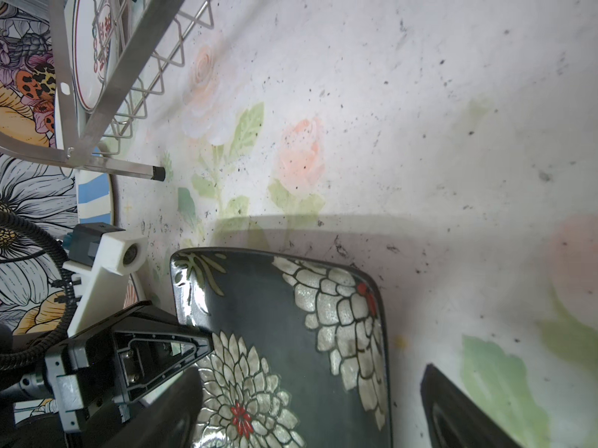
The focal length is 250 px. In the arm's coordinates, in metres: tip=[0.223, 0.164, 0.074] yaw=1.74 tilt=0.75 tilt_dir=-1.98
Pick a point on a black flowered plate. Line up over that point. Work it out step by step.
Black flowered plate: at (294, 372)
Going straight down, the gripper lands at: (360, 338)
Offset right in the image: about -0.049 m
Offset up in the image: about -0.039 m
Image right, in the arm's axes = (cos(yaw), sin(yaw)) = (cos(1.74), sin(1.74)) = (-0.168, 0.986)
Image up, in the arm's axes = (-sin(yaw), cos(yaw)) = (-0.986, -0.168)
Move = offset right * image right + offset up * image up = -0.049 * (-0.168, 0.986) + (-0.039) * (-0.986, -0.168) = (0.047, -0.042) m
Target = tip + move = (0.223, 0.164) + (0.047, -0.042) = (0.270, 0.122) m
Distance to move = sqrt(0.047^2 + (-0.042)^2) = 0.063 m
Lined up before moving (within 0.02 m)? 0.063 >= 0.02, so no
